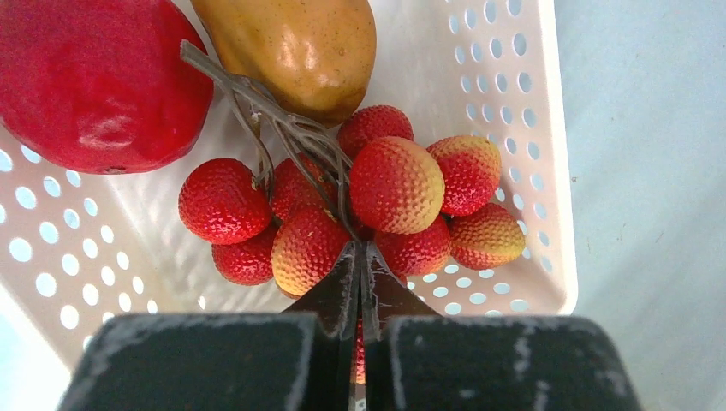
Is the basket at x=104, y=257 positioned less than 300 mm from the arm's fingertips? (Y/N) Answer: Y
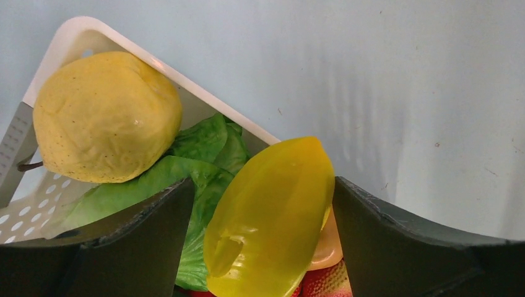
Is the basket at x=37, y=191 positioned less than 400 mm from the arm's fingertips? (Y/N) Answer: Y
